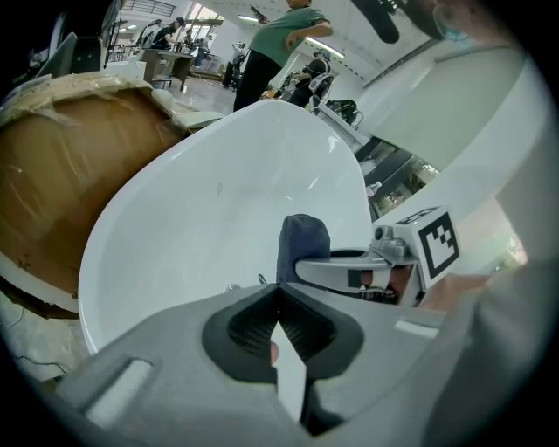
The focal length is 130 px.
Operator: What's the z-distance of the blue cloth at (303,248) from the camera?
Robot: It's 6.2 in away.
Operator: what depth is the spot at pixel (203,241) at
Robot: Its depth is about 19.3 in.
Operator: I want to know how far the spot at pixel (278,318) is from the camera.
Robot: I'd say 3.9 in.
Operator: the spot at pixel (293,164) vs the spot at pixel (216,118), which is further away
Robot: That would be the spot at pixel (293,164).
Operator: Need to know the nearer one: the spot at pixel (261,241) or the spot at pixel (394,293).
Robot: The spot at pixel (394,293) is in front.
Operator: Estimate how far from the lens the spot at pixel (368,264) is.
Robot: Around 4.4 in.
